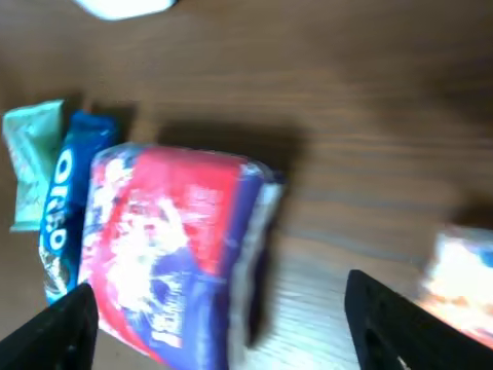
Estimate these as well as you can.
how far ahead of the gripper tips is the blue Oreo pack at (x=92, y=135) along its axis
I need it in inches. Just the number.
=> 7.6
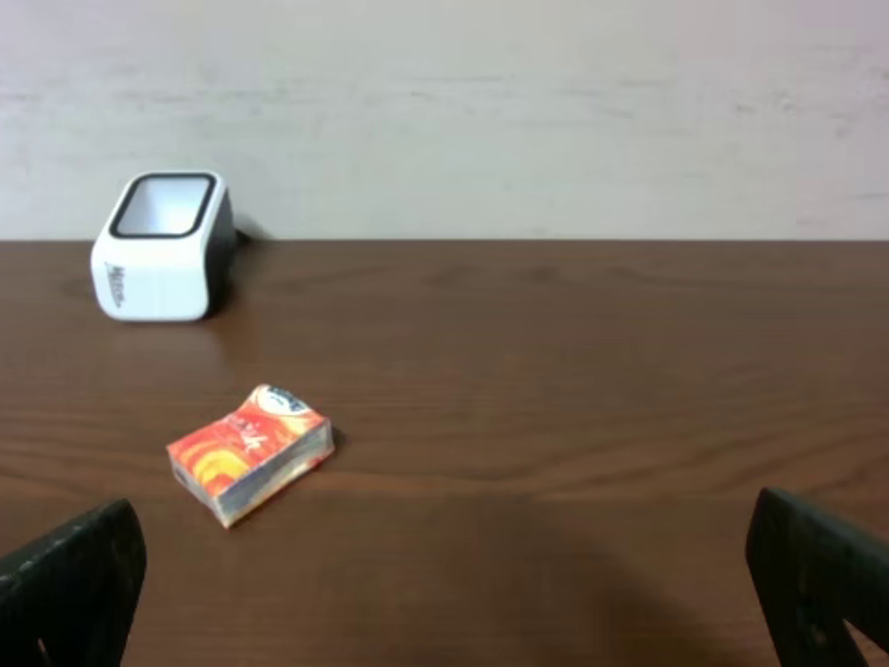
how far ahead of the gripper tips is the box at (x=249, y=453) along its axis
I need it in inches. Just the number.
=> 7.0
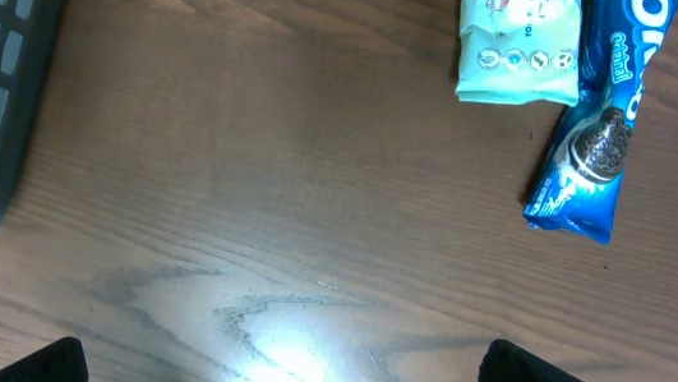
how far ahead of the gripper tips is the blue Oreo pack along its axis
I need it in inches. Just the number.
=> 8.0
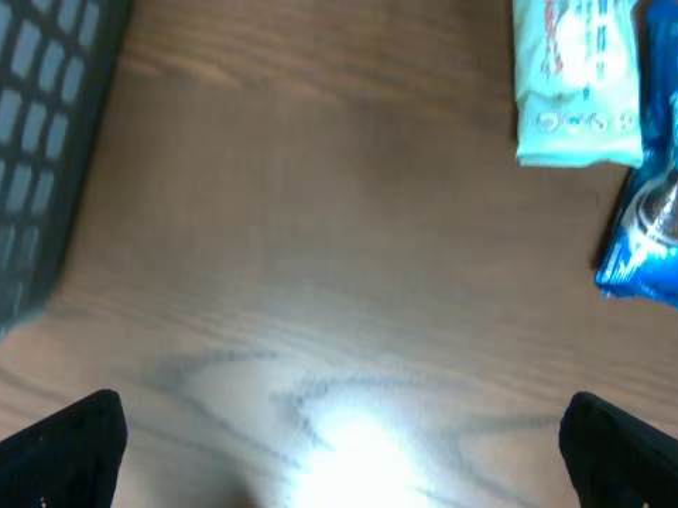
how far ahead of the gripper tips is the pale green soft packet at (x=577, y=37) along its axis
I need it in inches. Just the number.
=> 9.2
